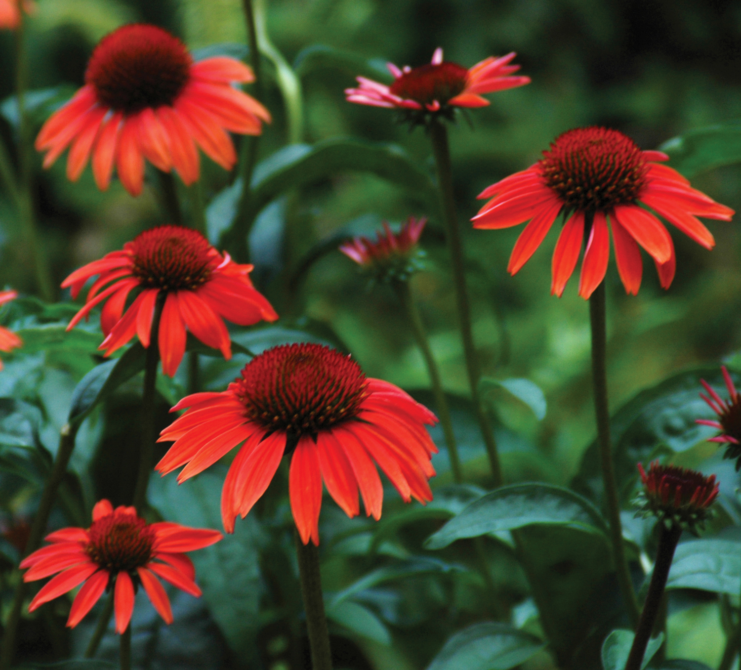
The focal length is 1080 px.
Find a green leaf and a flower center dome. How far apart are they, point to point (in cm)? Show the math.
Green leaf: pixel (521, 514), depth ≈ 33.4 cm
Flower center dome: pixel (301, 388), depth ≈ 30.5 cm
Offset in the image plane ≈ 7.7 cm
Depth offset = 33.4 - 30.5 = 2.9 cm
Total distance = √(offset in the image plane² + depth offset²) = √(7.7² + 2.9²) = 8.2 cm
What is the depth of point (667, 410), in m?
0.419
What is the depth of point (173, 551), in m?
0.334
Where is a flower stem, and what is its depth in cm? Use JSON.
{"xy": [460, 287], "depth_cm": 38.5}
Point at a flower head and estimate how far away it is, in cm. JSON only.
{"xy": [307, 431], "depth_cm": 31.1}
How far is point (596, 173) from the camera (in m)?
0.330
